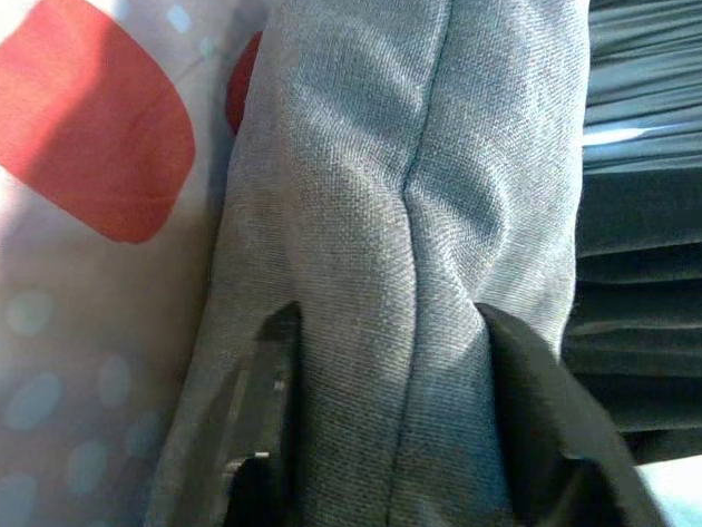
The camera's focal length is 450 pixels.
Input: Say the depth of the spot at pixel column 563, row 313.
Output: 146 mm.
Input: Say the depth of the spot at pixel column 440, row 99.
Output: 113 mm.
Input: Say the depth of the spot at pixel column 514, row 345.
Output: 87 mm.
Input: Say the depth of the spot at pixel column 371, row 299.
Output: 89 mm.
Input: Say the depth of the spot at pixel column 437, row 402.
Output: 80 mm.
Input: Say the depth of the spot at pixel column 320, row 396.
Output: 85 mm.
